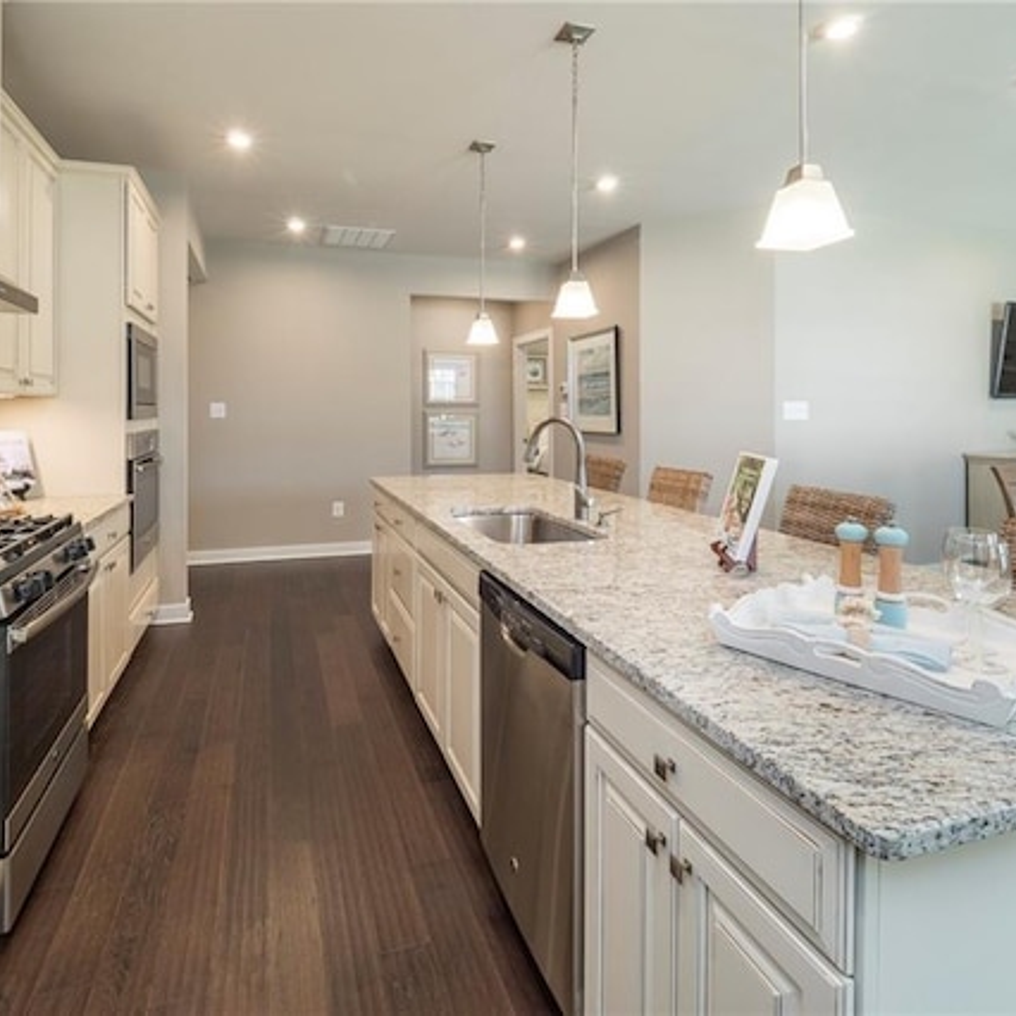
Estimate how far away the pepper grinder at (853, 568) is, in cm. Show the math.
Edges: (851, 519), (851, 617)
Real size ~ 16.5 cm
Apparent size = 617 - 519 = 98 px
Focal length ~ 750 px
Depth = focal length * real size / apparent size = 750 * 16.5 / 98 = 126.3 cm
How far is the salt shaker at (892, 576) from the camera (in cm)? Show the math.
Edges: (891, 524), (891, 627)
Real size ~ 16.6 cm
Apparent size = 627 - 524 = 103 px
Depth = focal length * real size / apparent size = 750 * 16.6 / 103 = 120.9 cm
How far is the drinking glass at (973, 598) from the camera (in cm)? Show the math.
Edges: (977, 528), (977, 667)
Real size ~ 21.3 cm
Apparent size = 667 - 528 = 139 px
Depth = focal length * real size / apparent size = 750 * 21.3 / 139 = 114.9 cm
